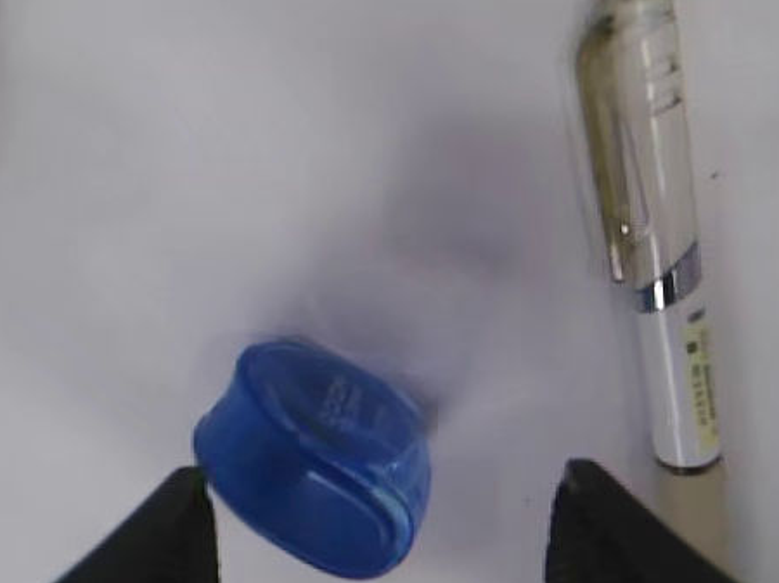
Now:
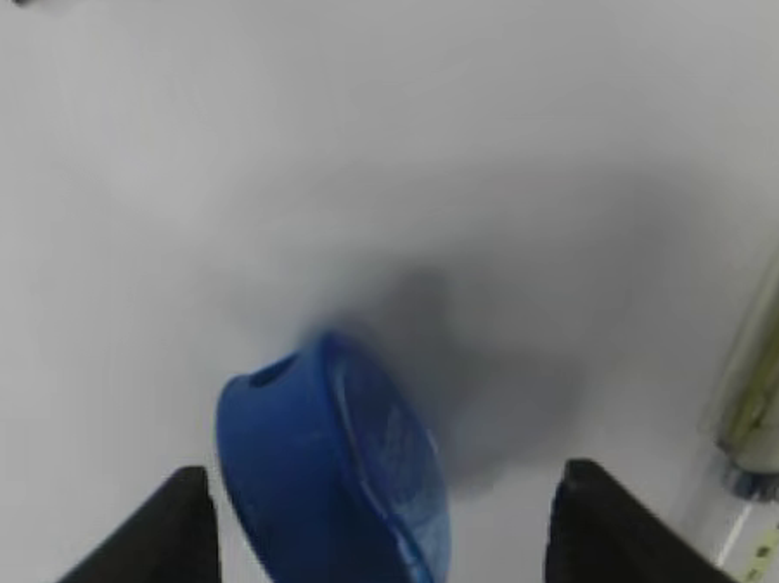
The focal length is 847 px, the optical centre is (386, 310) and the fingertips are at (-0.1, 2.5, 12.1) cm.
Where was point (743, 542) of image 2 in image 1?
[675, 348]
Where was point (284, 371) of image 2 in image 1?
[226, 400]
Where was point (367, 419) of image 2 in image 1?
[312, 397]
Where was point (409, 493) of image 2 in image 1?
[366, 442]
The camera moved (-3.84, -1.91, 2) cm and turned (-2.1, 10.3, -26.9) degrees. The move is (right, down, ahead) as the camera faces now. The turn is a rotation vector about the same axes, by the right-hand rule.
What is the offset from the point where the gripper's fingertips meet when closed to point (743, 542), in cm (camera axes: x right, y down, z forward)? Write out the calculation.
In image 1: (675, 348)
Lens distortion: small
Without the rotation = (675, 348) rotated by (2.1, -10.3, 26.9) degrees = (479, 404)
Shift in x = 479 - 743 = -264 px
Pixels from centre = 479 - 386 = 93 px
Depth = (focal length * move right - pixels from centre * move ahead) / shift = (847 * (-3.84) - 93 * 2) / (-264) = (-3252.48 - 186) / (-264) = -3438.48 / (-264) = 13.0 cm
Right of the camera = (x - centre x) * depth / focal length = (743 - 386) * 13.0 / 847 = 5.5 cm
Down from the camera = (y - centre y) * depth / focal length = (542 - 310) * 13.0 / 847 = 3.6 cm
From the fingertips = (right, down, depth) - fingertips = (5.5, 3.6, 13.0) - (-0.1, 2.5, 12.1) = (5.6, 1.1, 0.9) cm
If I closed now, would that point be between the fingertips? no
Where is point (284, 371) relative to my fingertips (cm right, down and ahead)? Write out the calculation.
In image 1: (226, 400)
Lens distortion: small
Without the rotation = (226, 400) rotated by (2.1, -10.3, 26.9) degrees = (49, 251)
Shift in x = 49 - 284 = -235 px
Pixels from centre = 49 - 386 = -337 px
Depth = (focal length * move right - pixels from centre * move ahead) / shift = (847 * (-3.84) - (-337) * 2) / (-235) = (-3252.48 - (-674)) / (-235) = -2578.48 / (-235) = 11.0 cm
Right of the camera = (x - centre x) * depth / focal length = (284 - 386) * 11.0 / 847 = -1.3 cm
Down from the camera = (y - centre y) * depth / focal length = (371 - 310) * 11.0 / 847 = 0.8 cm
From the fingertips = (right, down, depth) - fingertips = (-1.3, 0.8, 11.0) - (-0.1, 2.5, 12.1) = (-1.2, -1.7, -1.1) cm
If I closed now, would that point be between the fingertips? no
